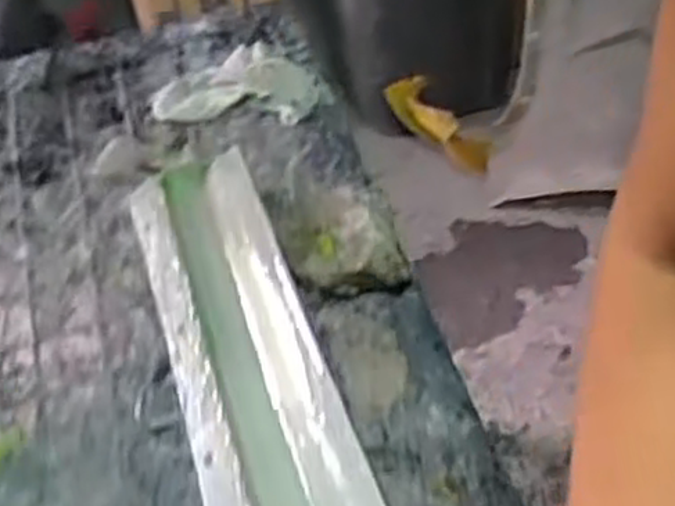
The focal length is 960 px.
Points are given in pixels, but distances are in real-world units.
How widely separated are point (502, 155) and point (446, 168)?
0.133 metres

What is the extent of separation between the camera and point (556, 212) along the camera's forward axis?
1980 mm

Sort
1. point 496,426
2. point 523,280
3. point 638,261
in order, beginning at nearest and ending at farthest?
point 638,261
point 496,426
point 523,280

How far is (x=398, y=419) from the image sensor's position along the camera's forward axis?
68.8cm

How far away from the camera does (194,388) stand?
2.205 ft

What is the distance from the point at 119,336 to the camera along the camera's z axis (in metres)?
0.778

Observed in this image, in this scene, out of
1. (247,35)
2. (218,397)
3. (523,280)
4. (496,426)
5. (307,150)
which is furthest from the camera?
(523,280)

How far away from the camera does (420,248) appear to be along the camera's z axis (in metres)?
2.043

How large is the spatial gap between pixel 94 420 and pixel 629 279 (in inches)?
18.90

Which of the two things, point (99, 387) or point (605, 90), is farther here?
point (605, 90)

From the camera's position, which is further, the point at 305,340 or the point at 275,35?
the point at 275,35

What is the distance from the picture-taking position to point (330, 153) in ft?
2.896

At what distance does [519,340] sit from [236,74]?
1.008 meters

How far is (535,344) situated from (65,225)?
1102mm

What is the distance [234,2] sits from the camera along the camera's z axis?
2.069m

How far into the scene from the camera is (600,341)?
0.376 metres

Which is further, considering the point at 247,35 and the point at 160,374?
the point at 247,35

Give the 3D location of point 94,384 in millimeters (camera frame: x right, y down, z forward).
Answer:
(-183, 99, 753)

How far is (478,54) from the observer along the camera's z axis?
226.0 cm

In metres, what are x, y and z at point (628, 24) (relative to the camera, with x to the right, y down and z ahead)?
(0.542, -0.425, 1.722)

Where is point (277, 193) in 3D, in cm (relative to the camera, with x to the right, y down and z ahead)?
(-5.1, -5.3, 84.1)

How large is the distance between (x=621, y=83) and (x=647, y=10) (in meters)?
0.149

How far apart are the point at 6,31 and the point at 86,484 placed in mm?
1534
